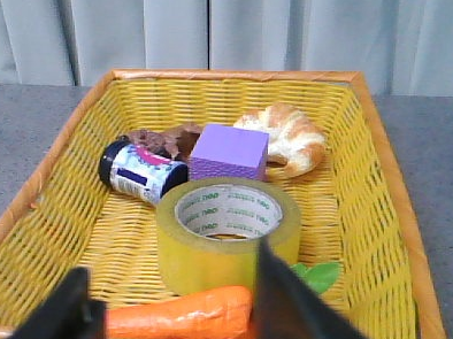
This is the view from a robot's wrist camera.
[request] If the yellow basket @ column 66, row 221 were picked up and set down at the tape, which way would it have moved across the image: left or right?
[reply] Right.
[request] Would the fingertips stop short of being level with the tape if the gripper moved 150 mm the way it points?
[reply] Yep.
